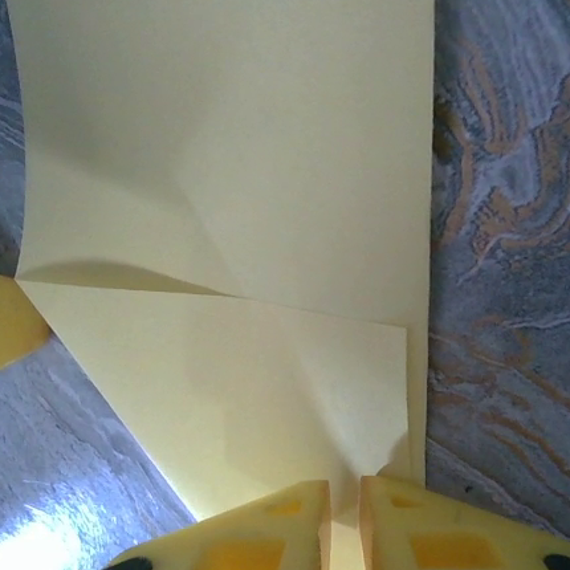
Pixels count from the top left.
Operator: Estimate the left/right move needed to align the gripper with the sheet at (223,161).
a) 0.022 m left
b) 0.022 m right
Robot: a)
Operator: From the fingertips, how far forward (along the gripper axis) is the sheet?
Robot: 0.024 m
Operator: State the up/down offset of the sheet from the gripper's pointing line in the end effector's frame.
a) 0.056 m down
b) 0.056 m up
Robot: b)
